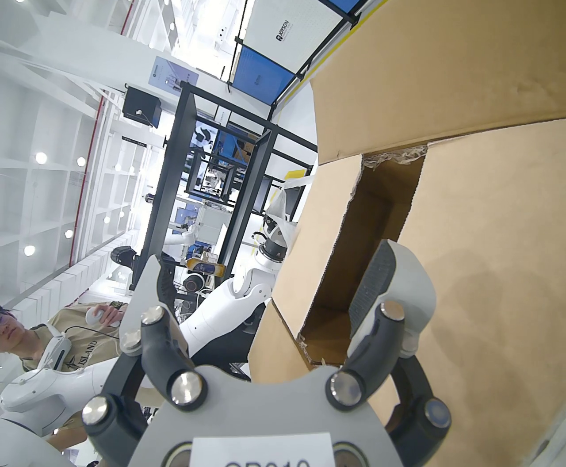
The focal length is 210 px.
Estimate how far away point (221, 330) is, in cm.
54.4
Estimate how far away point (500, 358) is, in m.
0.097
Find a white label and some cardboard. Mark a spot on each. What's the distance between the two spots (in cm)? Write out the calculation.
White label: at (293, 449), depth ~ 5.0 cm
Cardboard: at (429, 70), depth ~ 14.6 cm
Gap across the image ~ 21.0 cm
Depth gap = 14.6 - 5.0 = 9.6 cm
Distance = sqrt(gap across the image**2 + depth gap**2) = sqrt(21.0**2 + 9.6**2) = 23.1 cm
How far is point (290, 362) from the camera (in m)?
0.257
